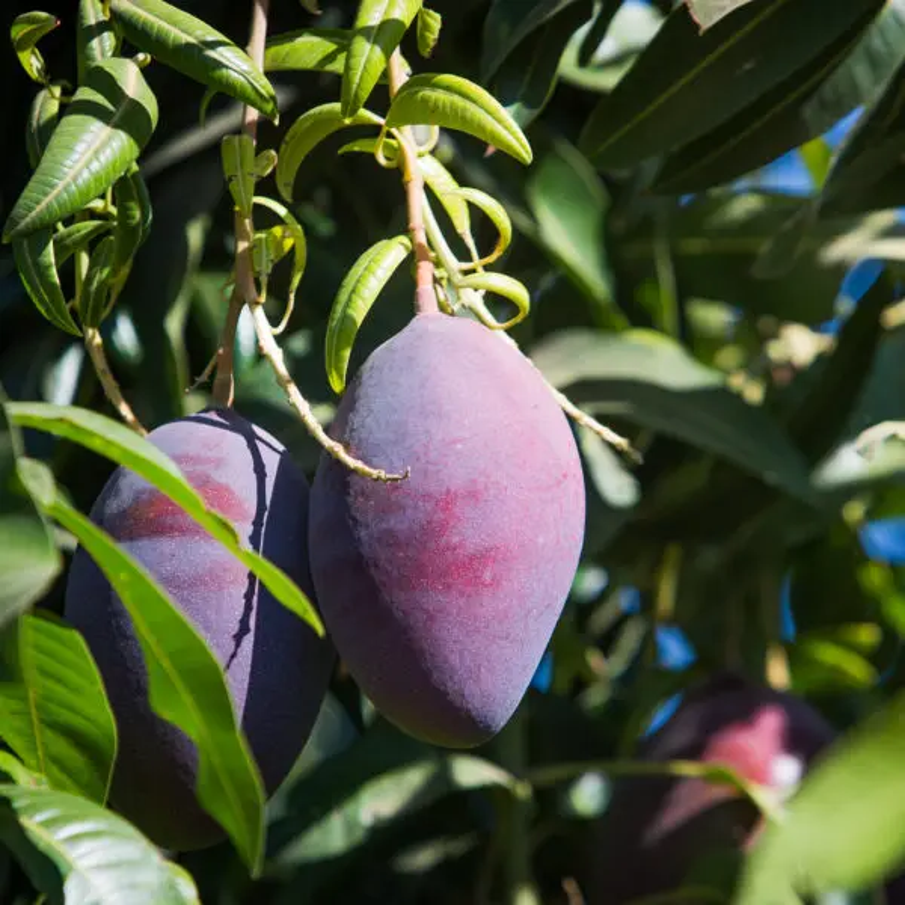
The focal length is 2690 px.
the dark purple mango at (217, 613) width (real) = 8.0 cm.
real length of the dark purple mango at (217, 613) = 13.1 cm.
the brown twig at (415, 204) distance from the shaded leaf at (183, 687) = 17.7 cm.
